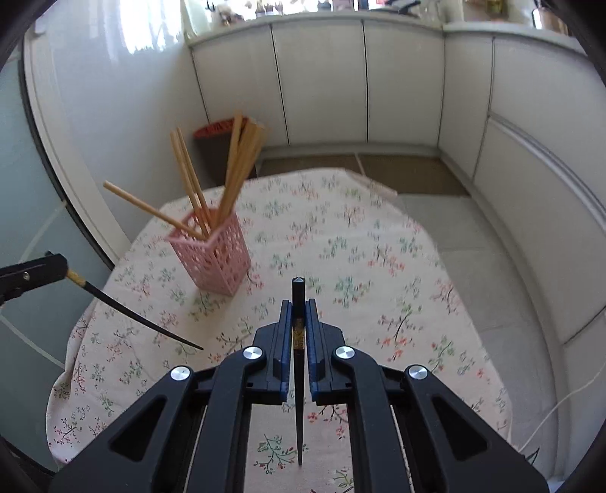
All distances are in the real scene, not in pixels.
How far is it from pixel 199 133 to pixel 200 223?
33.03 inches

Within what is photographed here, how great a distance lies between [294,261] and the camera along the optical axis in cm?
34.8

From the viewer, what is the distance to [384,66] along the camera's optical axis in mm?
763

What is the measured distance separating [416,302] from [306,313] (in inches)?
8.93

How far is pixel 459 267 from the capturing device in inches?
23.52

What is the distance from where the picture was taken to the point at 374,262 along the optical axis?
0.328m

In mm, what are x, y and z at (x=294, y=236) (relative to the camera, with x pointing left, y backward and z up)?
(7, -388, 24)

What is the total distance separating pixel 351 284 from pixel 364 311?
0.145ft

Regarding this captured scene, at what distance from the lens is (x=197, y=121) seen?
916 millimetres

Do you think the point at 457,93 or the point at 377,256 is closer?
the point at 377,256

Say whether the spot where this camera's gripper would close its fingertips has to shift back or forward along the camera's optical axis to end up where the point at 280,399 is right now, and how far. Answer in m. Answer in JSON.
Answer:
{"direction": "back", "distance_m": 0.066}

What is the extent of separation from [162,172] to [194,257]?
2.150 feet

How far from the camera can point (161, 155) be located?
70.7 cm

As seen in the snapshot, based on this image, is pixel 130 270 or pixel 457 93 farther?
pixel 457 93

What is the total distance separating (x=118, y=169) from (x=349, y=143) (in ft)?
3.429

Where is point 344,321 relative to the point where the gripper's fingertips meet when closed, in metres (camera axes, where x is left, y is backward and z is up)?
(-0.054, -0.142, -0.049)

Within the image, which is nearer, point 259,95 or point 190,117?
point 190,117

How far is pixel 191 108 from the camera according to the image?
847 mm

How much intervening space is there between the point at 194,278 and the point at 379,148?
3.741 ft

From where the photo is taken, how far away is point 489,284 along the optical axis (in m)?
0.535

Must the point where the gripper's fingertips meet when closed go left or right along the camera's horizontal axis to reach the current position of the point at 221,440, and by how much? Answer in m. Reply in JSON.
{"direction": "left", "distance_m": 0.020}

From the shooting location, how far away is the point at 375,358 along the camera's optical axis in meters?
0.233

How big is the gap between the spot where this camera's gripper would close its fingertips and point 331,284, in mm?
188

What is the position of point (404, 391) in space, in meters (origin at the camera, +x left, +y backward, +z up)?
(-0.034, -0.059, -0.045)

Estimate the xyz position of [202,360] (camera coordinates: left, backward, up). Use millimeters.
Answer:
(121, -251, -138)

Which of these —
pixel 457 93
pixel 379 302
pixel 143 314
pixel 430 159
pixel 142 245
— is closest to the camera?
pixel 379 302

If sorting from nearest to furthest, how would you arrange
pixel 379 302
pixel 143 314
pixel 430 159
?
pixel 379 302 < pixel 143 314 < pixel 430 159
